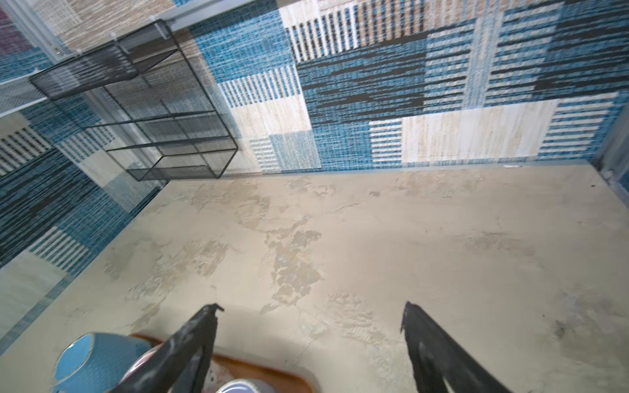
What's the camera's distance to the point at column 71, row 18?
around 52.1 centimetres
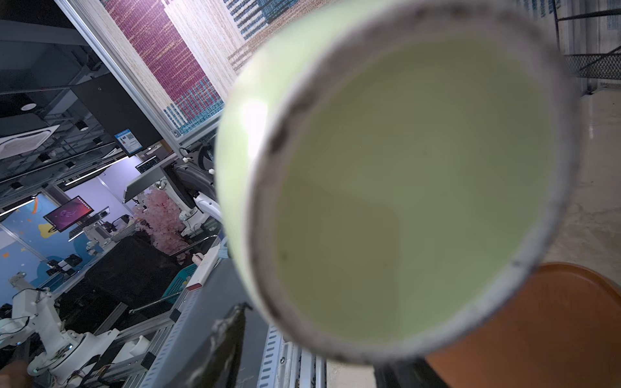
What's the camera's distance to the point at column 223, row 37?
around 55.9 centimetres
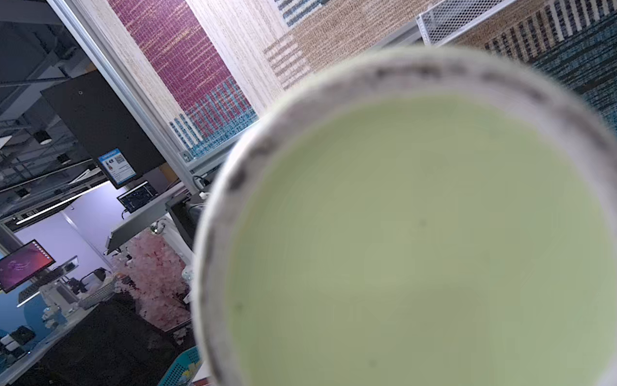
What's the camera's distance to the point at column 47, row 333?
around 280.2 centimetres
